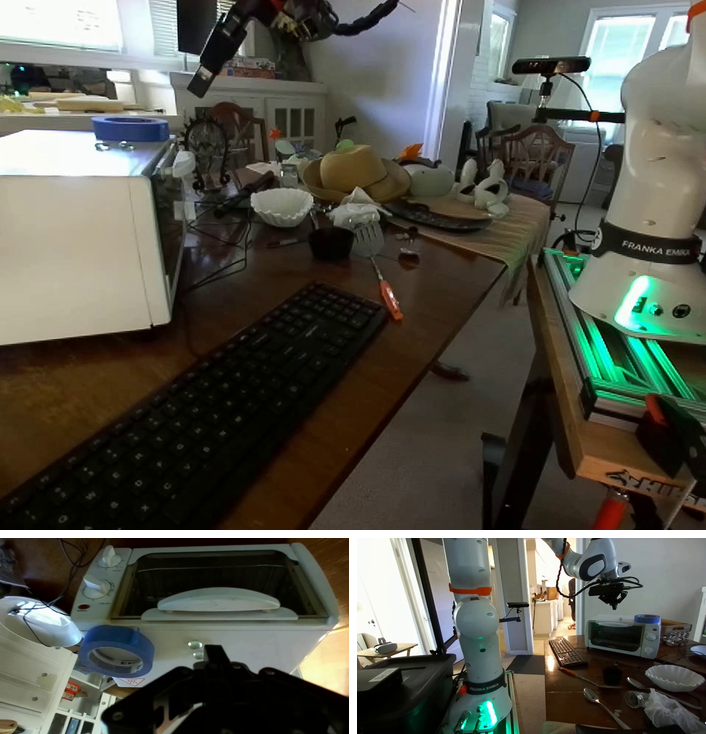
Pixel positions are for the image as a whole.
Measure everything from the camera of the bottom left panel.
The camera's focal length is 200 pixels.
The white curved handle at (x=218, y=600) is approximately three centimetres in width.
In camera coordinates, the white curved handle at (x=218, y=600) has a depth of twenty-three centimetres.
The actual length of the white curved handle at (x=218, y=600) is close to fourteen centimetres.
